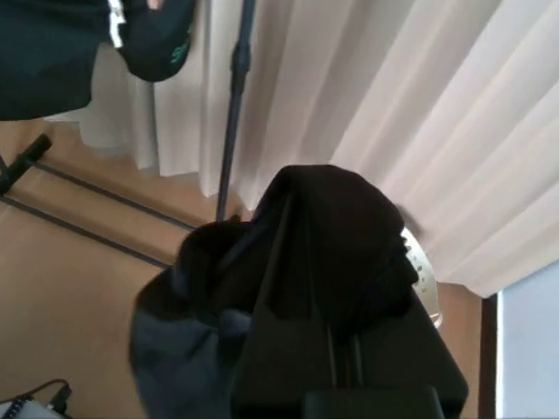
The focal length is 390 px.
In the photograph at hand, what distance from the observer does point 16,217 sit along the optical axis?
4.349 feet

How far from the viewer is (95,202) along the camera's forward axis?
141.0cm

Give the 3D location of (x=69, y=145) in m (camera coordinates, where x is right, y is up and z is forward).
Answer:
(-0.797, 0.242, 1.519)

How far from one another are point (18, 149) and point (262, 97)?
0.98 meters

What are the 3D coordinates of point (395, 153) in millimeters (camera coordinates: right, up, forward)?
(327, 157, 1089)

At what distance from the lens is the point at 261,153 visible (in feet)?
4.03

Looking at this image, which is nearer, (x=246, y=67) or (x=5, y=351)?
(x=246, y=67)

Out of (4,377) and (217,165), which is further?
(217,165)

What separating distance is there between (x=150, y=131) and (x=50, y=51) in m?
0.66

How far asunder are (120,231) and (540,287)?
4.622ft

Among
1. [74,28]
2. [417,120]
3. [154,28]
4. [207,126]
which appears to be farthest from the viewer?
[207,126]

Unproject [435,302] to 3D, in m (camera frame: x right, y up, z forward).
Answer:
(0.437, -0.259, 1.073)

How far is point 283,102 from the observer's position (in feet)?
3.53

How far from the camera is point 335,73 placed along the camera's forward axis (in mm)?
1025

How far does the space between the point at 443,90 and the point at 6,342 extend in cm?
133.7

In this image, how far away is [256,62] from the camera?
106.6 cm

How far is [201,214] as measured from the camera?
1.47 m

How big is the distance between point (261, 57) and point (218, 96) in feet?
0.56

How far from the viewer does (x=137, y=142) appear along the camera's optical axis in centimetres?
137.7

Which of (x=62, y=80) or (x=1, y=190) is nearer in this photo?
(x=62, y=80)

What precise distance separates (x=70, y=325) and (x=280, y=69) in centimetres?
95.2

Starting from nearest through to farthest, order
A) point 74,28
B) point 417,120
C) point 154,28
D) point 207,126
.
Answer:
point 74,28 → point 154,28 → point 417,120 → point 207,126

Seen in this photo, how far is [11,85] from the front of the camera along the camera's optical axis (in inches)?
26.88
